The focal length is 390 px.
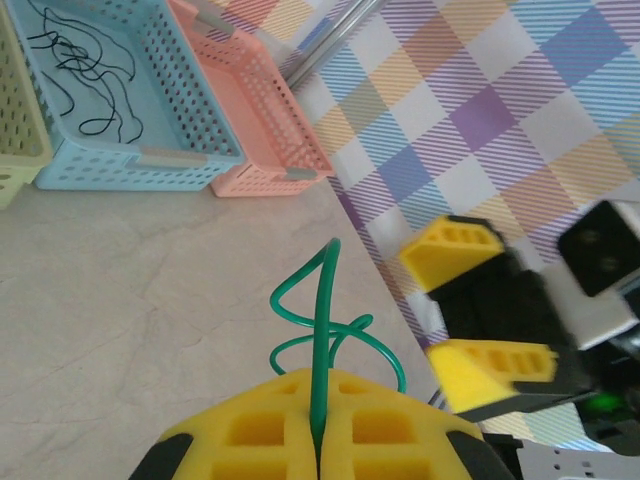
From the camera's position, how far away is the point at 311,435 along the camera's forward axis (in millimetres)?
62

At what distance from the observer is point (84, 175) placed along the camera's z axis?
0.36m

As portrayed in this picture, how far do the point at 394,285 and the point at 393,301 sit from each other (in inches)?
3.53

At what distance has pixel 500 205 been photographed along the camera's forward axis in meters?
0.71

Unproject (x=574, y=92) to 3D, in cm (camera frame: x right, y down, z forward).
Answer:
(42.5, -24.3, 63.5)

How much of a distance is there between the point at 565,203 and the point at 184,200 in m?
0.61

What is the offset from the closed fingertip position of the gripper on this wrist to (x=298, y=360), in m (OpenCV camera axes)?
(-0.020, 0.112, 0.392)

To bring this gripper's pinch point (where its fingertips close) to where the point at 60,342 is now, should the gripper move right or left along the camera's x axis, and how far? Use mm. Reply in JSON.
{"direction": "left", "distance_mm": 200}

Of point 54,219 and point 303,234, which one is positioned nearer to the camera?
point 54,219

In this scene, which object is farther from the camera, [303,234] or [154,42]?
[303,234]

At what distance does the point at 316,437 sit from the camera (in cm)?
6.2

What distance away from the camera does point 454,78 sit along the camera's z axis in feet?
2.40

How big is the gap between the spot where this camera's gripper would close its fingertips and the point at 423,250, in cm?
14.3

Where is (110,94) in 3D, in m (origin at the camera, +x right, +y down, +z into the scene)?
(-0.235, -0.170, 0.449)

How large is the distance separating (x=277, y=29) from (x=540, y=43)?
475 mm

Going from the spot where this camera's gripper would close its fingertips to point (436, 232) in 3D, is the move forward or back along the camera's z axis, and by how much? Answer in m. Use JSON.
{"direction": "forward", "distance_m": 0.129}

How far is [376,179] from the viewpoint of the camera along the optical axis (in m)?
0.84

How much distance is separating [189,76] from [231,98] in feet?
0.60

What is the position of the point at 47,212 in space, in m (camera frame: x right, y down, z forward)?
(-0.239, -0.026, 0.349)

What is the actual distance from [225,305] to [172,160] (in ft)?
0.55

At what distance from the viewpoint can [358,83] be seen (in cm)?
83.9

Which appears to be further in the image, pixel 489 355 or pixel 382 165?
pixel 382 165

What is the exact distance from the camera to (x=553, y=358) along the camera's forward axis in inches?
7.65

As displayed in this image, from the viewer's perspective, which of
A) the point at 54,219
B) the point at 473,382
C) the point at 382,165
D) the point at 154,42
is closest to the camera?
the point at 473,382

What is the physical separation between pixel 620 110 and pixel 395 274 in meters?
0.47

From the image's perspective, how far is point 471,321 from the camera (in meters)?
0.25

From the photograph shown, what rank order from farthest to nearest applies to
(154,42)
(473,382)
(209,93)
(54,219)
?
(154,42), (209,93), (54,219), (473,382)
